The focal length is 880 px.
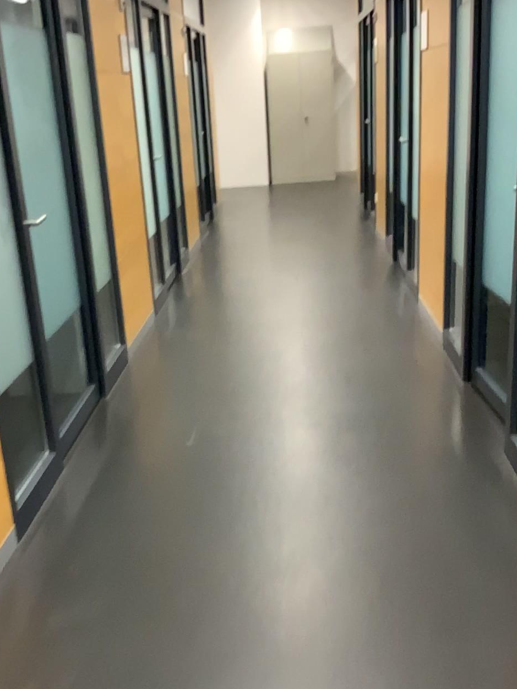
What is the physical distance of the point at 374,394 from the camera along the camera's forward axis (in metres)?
4.27

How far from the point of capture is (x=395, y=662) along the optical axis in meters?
2.26

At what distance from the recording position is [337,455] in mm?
3597

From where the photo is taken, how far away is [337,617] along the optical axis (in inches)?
97.7

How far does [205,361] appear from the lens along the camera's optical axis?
4.94 m

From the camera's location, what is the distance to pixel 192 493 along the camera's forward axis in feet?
11.0

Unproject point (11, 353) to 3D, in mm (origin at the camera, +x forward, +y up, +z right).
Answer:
(3113, -30, -878)

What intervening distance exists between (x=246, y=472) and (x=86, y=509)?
657 millimetres

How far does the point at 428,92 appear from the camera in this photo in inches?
198

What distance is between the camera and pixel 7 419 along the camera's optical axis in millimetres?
3005

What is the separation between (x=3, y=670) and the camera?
2307mm

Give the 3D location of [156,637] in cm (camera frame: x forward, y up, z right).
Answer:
(241, -82, -29)

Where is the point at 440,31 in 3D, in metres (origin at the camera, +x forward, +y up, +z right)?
(4.80, 1.65, 0.96)
